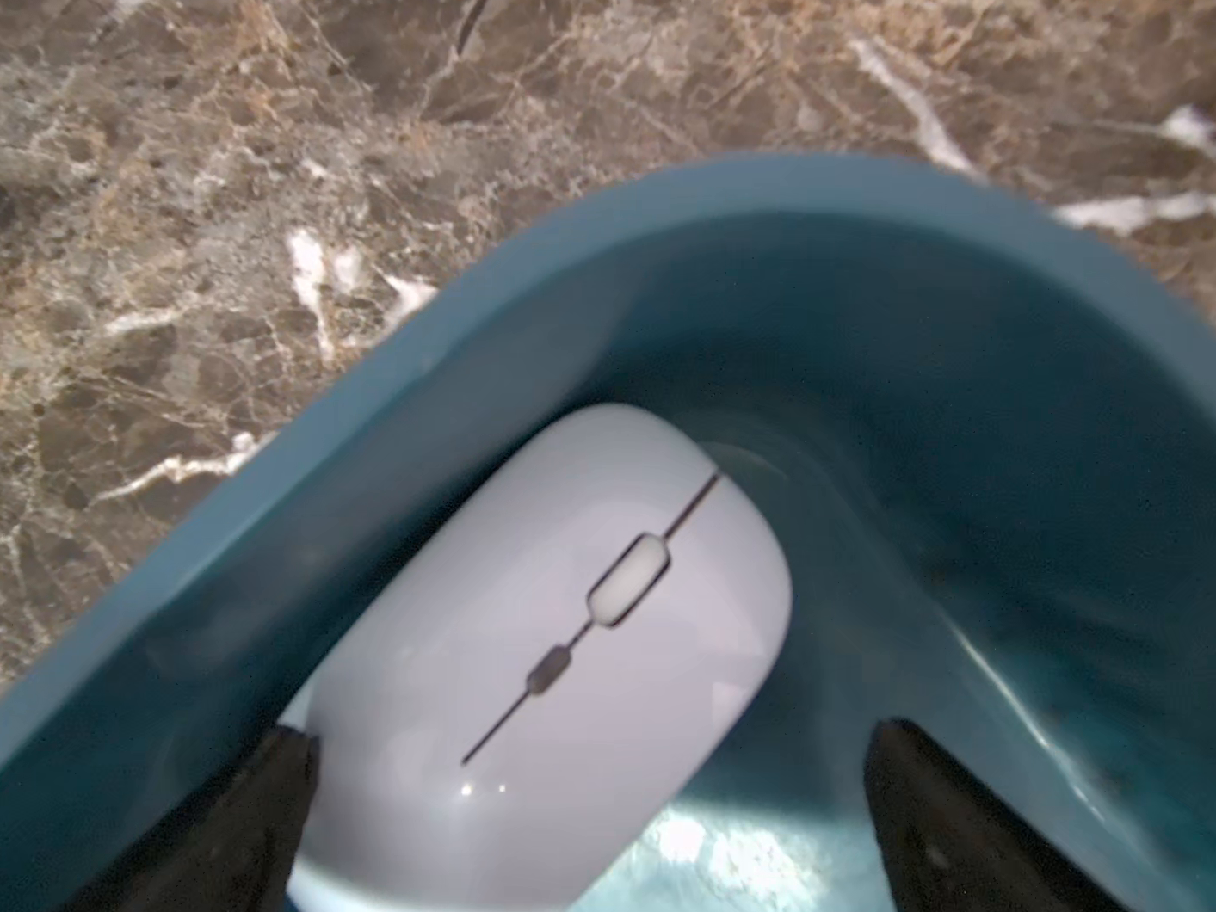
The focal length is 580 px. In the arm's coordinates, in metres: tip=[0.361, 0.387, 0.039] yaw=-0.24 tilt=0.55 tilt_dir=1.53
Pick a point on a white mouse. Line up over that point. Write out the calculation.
White mouse: pixel (555, 662)
Going straight down, the gripper lands at: (584, 759)
Error right in the image ≈ -0.005 m
Error up in the image ≈ 0.014 m
Image right, in the arm's axes = (cos(yaw), sin(yaw)) = (cos(-0.24), sin(-0.24)) = (0.971, -0.238)
Image up, in the arm's axes = (-sin(yaw), cos(yaw)) = (0.238, 0.971)
Move = error right * image right + error up * image up = -0.005 * (0.971, -0.238) + 0.014 * (0.238, 0.971) = (-0.002, 0.015) m
Goal = tip + move = (0.361, 0.387) + (-0.002, 0.015) = (0.359, 0.402) m
Length of the move = sqrt((-0.002)^2 + 0.015^2) = 0.015 m
Already lined up (within 0.02 m)? 0.015 < 0.02, so yes
